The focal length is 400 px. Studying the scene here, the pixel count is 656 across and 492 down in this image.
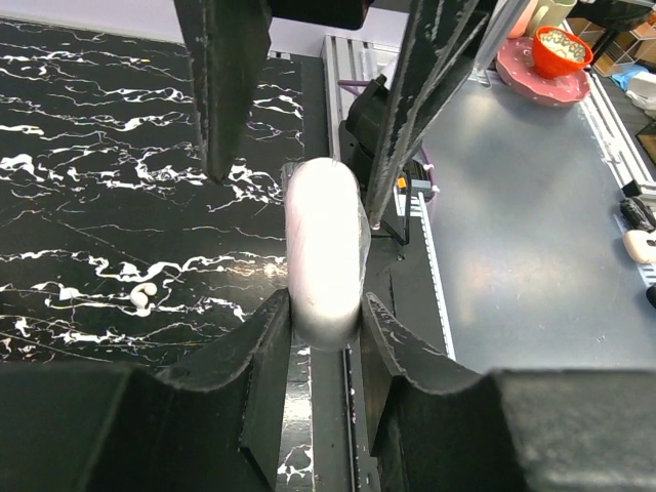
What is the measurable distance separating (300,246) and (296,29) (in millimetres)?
693

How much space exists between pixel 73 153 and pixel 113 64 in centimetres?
17.1

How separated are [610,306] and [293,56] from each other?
0.629 metres

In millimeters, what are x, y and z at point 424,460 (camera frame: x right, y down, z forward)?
(14, 30, 57)

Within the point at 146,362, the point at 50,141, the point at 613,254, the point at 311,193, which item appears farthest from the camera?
the point at 613,254

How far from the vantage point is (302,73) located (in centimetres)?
65.8

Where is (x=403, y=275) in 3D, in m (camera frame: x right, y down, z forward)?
(0.093, 0.032, 0.506)

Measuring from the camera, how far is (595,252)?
60.2 centimetres

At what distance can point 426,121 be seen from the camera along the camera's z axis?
0.149m

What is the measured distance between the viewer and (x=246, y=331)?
101mm

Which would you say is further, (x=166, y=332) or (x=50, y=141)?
(x=50, y=141)

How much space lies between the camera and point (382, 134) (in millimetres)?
123

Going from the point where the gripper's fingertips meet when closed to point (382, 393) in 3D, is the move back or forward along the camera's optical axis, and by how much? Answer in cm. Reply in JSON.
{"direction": "back", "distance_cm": 7.0}

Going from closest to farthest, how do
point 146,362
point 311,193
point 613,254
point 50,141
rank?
point 311,193 → point 146,362 → point 50,141 → point 613,254

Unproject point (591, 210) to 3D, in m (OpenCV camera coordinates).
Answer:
(0.428, -0.064, 0.645)

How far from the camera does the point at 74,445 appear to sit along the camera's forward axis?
31 mm

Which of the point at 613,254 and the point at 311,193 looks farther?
the point at 613,254

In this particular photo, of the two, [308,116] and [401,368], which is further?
[308,116]

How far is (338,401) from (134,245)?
0.942 ft

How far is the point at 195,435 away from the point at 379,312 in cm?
7.8

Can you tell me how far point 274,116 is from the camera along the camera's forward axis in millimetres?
595

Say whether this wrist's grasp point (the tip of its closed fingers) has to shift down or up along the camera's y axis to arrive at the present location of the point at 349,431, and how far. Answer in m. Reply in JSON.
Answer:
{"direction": "down", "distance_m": 0.168}

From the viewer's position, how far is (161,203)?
487 millimetres

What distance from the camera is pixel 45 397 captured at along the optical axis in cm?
3.3

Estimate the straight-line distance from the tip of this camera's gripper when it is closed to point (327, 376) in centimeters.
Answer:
30.8

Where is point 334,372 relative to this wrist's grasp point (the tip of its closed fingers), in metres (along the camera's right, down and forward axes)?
(0.008, 0.115, 0.288)

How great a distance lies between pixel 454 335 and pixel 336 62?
0.491m
